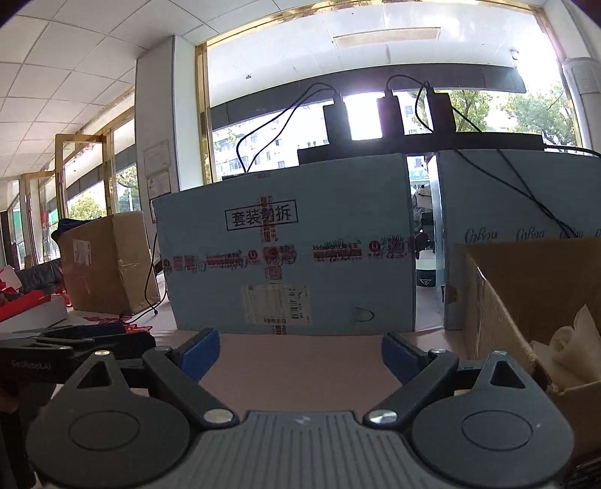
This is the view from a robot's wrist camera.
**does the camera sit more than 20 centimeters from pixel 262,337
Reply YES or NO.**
YES

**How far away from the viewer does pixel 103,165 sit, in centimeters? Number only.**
270.2

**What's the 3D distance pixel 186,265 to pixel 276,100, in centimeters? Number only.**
340.3

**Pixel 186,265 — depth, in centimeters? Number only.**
50.7

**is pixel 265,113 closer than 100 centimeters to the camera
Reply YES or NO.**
NO

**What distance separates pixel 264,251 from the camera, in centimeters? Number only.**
45.9

